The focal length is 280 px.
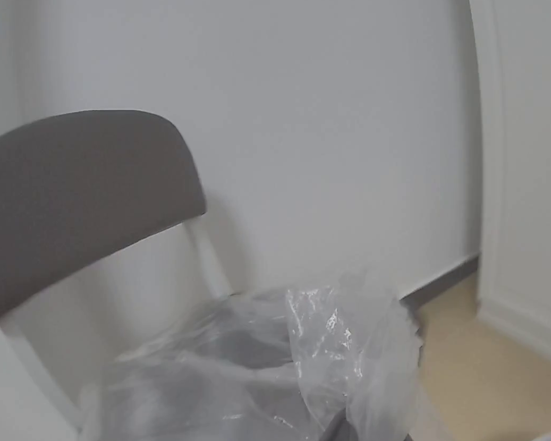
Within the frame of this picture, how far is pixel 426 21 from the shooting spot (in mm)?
706

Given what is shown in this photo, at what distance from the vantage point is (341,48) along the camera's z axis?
0.670 metres

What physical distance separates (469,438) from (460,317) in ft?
1.621

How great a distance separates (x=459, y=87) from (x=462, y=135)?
176 mm

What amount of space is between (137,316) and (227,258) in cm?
26.2

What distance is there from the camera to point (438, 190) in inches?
33.68

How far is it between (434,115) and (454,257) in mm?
569

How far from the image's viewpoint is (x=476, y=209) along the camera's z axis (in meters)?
0.931

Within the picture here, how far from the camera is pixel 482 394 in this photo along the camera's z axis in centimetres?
49.2

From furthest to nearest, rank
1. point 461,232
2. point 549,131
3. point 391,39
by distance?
1. point 461,232
2. point 391,39
3. point 549,131

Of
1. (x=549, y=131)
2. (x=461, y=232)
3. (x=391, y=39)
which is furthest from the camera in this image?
(x=461, y=232)

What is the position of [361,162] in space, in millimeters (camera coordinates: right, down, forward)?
(233, -169, 750)

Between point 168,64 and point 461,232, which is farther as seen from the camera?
point 461,232

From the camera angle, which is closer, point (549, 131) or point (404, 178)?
point (549, 131)

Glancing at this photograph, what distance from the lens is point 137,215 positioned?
0.419 metres

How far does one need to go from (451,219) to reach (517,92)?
0.541m

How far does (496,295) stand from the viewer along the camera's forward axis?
66.0 cm

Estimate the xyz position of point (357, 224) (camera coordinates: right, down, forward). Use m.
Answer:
(0.235, 0.008, 0.782)

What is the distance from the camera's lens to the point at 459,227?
921 mm

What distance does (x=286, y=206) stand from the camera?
2.340 ft

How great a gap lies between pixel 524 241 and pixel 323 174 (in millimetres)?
589

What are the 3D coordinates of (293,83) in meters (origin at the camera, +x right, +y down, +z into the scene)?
(0.028, -0.334, 0.659)
